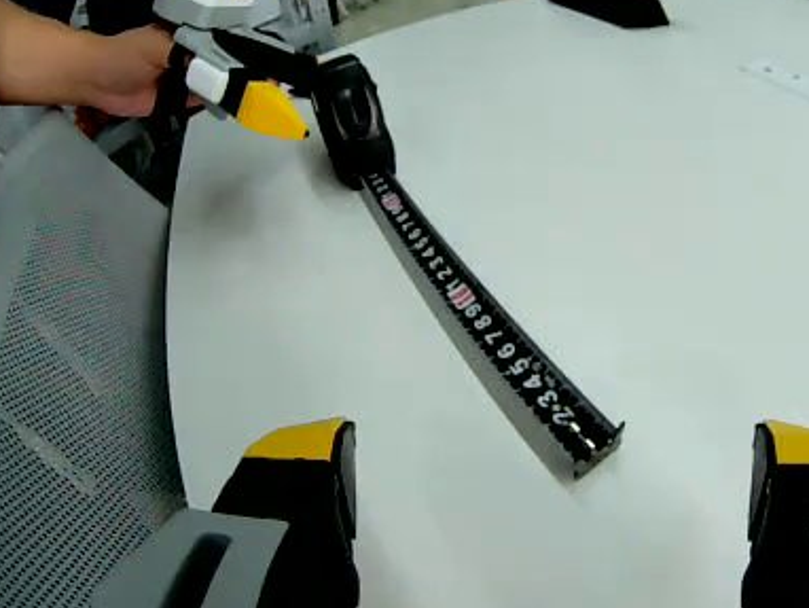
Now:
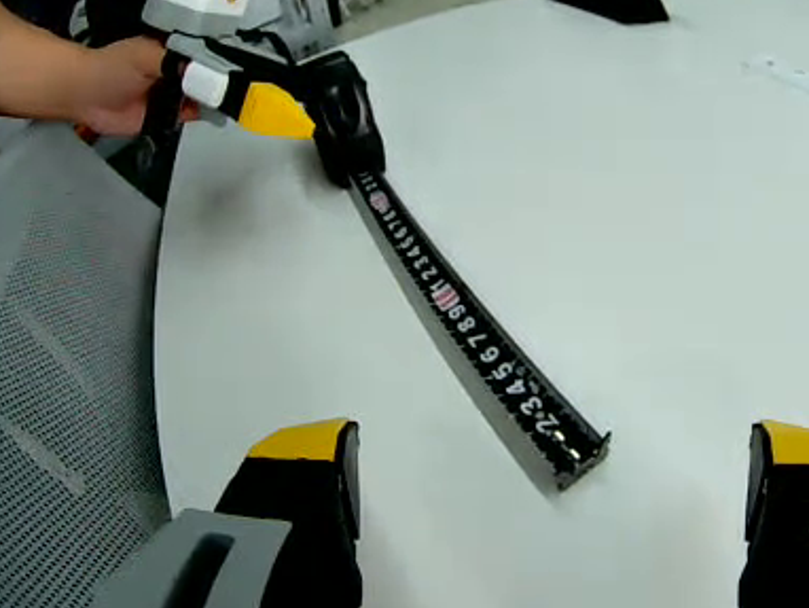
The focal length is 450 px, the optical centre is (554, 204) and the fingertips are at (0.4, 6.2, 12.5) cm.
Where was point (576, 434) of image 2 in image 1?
[591, 425]
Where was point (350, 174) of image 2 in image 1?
[361, 176]
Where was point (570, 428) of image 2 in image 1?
[585, 420]
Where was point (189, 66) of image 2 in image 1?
[193, 61]
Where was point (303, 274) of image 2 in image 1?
[314, 273]
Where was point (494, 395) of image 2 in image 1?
[512, 389]
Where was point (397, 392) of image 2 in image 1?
[405, 390]
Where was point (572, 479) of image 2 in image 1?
[588, 467]
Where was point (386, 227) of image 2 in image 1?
[399, 228]
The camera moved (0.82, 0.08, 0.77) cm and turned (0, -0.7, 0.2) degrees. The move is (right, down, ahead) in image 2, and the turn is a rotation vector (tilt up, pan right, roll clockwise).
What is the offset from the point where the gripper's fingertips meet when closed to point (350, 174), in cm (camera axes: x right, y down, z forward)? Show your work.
In image 1: (361, 176)
Lens distortion: too large to triangulate
Estimated depth ≈ 28.8 cm
Right of the camera ≈ -14.1 cm
Down from the camera ≈ -2.1 cm
From the fingertips = (right, down, depth) - fingertips = (-14.1, -2.1, 28.8) - (0.4, 6.2, 12.5) = (-14.5, -8.3, 16.3) cm
Between the fingers? no
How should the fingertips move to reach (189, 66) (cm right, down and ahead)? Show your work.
In image 1: (193, 61)
Lens distortion: too large to triangulate
Estimated depth ≈ 18.2 cm
Right of the camera ≈ -20.5 cm
Down from the camera ≈ -7.8 cm
From the fingertips = (right, down, depth) - fingertips = (-20.5, -7.8, 18.2) - (0.4, 6.2, 12.5) = (-20.9, -14.0, 5.7) cm
Between the fingers? no
